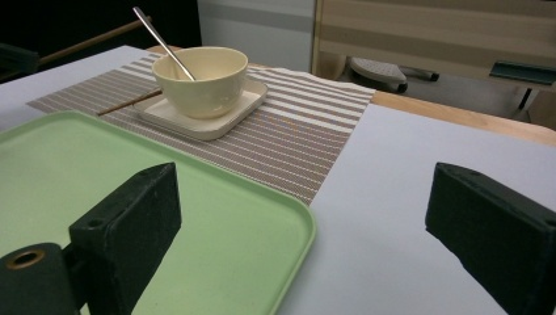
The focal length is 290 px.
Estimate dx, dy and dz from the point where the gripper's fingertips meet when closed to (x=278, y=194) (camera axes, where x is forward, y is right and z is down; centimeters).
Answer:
(14.9, -0.8, 2.8)

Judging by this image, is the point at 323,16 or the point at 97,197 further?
the point at 323,16

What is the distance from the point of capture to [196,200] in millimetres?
268

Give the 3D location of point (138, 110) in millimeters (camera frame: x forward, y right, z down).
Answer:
(380, -186, -61)

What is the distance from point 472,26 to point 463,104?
2.107 feet

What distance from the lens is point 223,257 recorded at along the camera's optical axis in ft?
0.73

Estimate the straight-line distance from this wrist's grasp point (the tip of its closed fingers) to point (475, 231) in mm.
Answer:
59

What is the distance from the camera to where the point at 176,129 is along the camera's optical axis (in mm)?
354

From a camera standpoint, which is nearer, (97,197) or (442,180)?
(442,180)

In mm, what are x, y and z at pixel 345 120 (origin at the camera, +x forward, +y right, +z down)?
(386, 92, -50)

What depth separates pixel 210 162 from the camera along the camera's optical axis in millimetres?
314

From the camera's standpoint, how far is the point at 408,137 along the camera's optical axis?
356mm

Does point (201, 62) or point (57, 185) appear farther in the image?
point (201, 62)

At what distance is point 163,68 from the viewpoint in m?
0.37

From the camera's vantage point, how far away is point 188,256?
0.22 m

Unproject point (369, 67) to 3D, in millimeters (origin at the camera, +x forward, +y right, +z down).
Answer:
(1815, 584, -570)

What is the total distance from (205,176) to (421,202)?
21.4cm

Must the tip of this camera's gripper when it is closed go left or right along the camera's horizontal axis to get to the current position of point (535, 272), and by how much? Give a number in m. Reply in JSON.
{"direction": "right", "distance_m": 0.047}

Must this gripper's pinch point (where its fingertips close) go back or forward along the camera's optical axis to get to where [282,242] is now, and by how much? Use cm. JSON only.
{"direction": "forward", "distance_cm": 12.1}

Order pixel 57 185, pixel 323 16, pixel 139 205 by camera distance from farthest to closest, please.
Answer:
1. pixel 323 16
2. pixel 57 185
3. pixel 139 205

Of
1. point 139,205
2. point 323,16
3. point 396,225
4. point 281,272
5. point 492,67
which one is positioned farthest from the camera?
point 323,16

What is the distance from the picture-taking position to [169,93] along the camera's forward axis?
343 millimetres

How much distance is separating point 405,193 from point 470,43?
1215 millimetres

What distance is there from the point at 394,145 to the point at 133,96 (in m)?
0.38

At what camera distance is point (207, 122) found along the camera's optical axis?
1.214 ft

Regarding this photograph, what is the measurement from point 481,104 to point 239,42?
146.0cm

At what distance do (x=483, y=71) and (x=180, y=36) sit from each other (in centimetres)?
144.8
